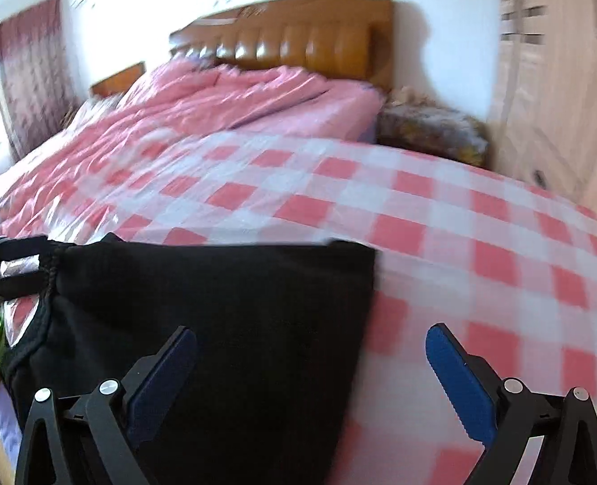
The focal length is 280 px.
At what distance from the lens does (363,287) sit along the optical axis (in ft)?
0.69

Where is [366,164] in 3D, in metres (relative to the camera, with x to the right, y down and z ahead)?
(0.100, -0.117, 0.394)

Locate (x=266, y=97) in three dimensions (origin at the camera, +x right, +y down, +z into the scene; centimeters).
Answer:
(-13.6, -59.1, 101.3)

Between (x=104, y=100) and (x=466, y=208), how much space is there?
3.60 meters

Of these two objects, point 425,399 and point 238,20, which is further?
point 238,20

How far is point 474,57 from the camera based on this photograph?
3.443ft

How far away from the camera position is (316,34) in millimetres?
1251

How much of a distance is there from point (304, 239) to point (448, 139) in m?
1.19

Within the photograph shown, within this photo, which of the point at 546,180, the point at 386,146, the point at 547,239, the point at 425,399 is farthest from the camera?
the point at 386,146

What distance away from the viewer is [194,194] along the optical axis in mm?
388

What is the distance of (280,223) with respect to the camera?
312 millimetres

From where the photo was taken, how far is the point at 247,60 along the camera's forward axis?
1507 mm

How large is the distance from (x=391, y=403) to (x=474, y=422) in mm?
122

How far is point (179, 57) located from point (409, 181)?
1.97m

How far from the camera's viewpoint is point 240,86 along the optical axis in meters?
1.24

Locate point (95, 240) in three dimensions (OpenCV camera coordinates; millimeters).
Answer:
(-316, -5, 344)

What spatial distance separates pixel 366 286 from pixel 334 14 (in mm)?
1625

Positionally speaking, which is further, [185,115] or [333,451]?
[185,115]

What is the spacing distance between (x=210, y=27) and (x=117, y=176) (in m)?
1.74

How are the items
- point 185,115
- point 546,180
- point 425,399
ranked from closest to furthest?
point 425,399, point 546,180, point 185,115

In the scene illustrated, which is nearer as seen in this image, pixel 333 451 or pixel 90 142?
pixel 333 451

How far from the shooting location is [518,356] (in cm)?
16.4

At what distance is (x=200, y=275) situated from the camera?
193 mm
